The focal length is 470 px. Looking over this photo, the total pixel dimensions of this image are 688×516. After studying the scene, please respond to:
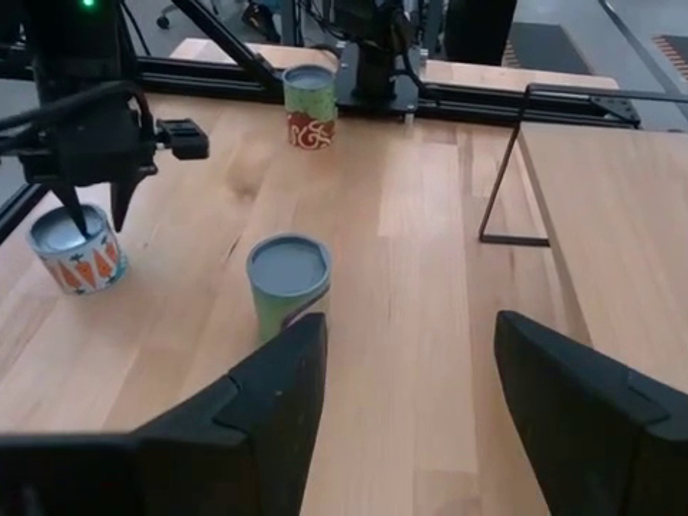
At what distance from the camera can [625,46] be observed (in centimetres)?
296.5

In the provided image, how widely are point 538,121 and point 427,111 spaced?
0.517 feet

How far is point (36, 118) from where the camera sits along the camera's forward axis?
0.324 m

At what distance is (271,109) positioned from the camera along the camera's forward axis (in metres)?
0.669

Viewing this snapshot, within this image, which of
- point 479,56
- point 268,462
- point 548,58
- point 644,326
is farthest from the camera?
point 548,58

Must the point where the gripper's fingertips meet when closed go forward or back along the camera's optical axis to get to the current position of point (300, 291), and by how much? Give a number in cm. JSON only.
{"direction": "forward", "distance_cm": 23.5}

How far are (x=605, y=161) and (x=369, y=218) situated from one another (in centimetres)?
24.6

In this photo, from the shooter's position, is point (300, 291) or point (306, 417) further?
point (300, 291)

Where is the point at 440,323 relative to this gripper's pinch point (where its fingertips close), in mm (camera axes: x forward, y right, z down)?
(315, 72, 42)

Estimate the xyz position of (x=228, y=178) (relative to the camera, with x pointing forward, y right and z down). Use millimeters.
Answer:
(562, -136, -95)

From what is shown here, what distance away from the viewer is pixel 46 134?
339mm

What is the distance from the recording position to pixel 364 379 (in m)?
0.386

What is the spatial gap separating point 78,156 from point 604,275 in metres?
0.355

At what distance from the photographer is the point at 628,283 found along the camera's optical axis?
268mm

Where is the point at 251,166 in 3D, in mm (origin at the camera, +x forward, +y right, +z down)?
(578, -112, -112)

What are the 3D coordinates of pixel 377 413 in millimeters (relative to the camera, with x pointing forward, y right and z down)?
(366, 27, 123)

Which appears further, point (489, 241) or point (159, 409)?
point (489, 241)

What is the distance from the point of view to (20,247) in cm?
48.4

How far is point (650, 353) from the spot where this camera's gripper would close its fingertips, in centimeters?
19.7

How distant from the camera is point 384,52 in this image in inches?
23.96

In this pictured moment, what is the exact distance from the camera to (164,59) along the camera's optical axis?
28.03 inches

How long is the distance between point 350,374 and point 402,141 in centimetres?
35.3

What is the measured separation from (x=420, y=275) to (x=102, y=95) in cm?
30.7

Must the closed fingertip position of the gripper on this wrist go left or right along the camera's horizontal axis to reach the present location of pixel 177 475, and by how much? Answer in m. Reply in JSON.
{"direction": "left", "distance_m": 0.032}

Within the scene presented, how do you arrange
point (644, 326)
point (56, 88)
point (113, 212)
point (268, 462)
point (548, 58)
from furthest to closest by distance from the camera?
1. point (548, 58)
2. point (113, 212)
3. point (56, 88)
4. point (644, 326)
5. point (268, 462)

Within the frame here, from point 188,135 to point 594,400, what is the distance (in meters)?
0.400

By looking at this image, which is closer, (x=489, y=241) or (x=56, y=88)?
(x=56, y=88)
